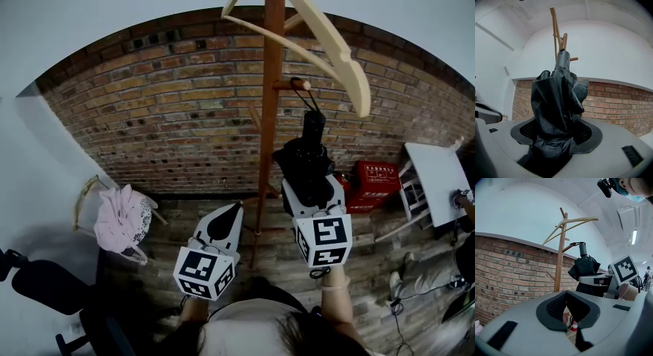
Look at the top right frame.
Question: Estimate how far the point at x=587, y=59 lies from the point at x=524, y=46 in the physical scene.
[A] 1052 millimetres [B] 662 millimetres [C] 1670 millimetres [D] 2653 millimetres
Answer: [C] 1670 millimetres

Question: Give the depth of the point at x=524, y=46 relative to the camera.
[A] 977 millimetres [B] 596 millimetres
Answer: [A] 977 millimetres

Question: how far is it the point at x=596, y=102 to the point at x=547, y=54
[A] 1668 millimetres [B] 858 millimetres [C] 442 millimetres [D] 227 millimetres
Answer: [B] 858 millimetres

Question: For this image, determine the depth of the point at x=596, y=102.
[A] 55 millimetres [B] 115 millimetres [C] 505 millimetres [D] 241 millimetres
Answer: [C] 505 millimetres

Question: Which one is closer to the lens, the point at x=587, y=59 or the point at x=516, y=83, in this image?
[A] the point at x=587, y=59 [B] the point at x=516, y=83
Answer: [A] the point at x=587, y=59

Question: Work out how far the point at x=535, y=77 is from the camera's viewpoint.
[A] 1551 millimetres [B] 606 millimetres [C] 2483 millimetres [D] 969 millimetres
Answer: [B] 606 millimetres

Question: quick check: the point at x=592, y=97 or the point at x=547, y=54 closer to cam?
[A] the point at x=547, y=54 [B] the point at x=592, y=97
Answer: [B] the point at x=592, y=97

Question: If I drew a straight line from the point at x=516, y=83 to the point at x=592, y=97, how long would it be?
[A] 1423 millimetres [B] 2735 millimetres
Answer: [A] 1423 millimetres

